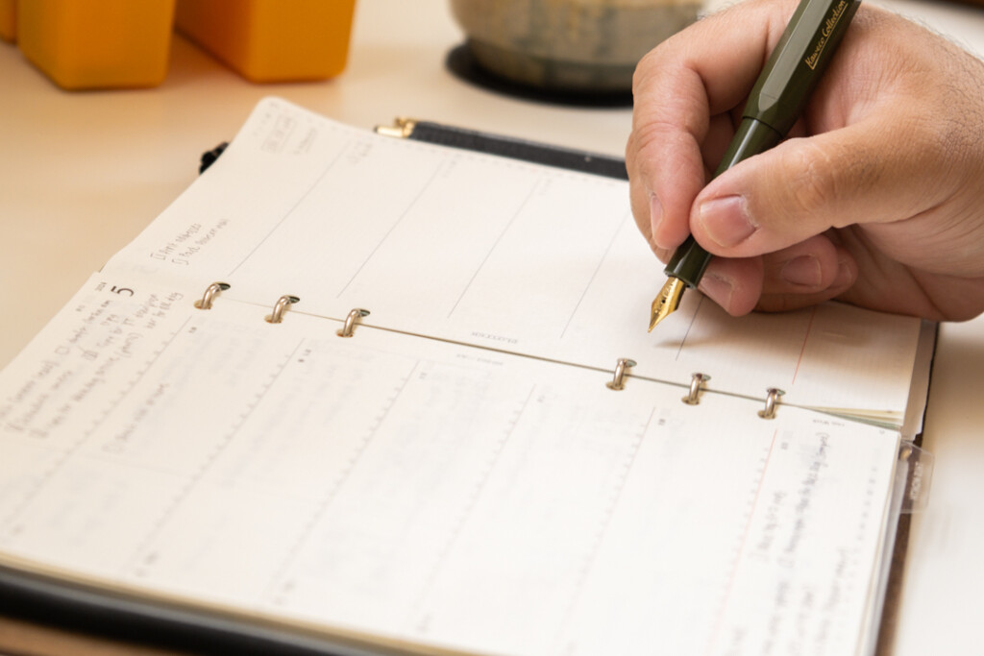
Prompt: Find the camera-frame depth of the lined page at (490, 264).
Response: 0.430 m

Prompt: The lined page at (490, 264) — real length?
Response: 0.193 m

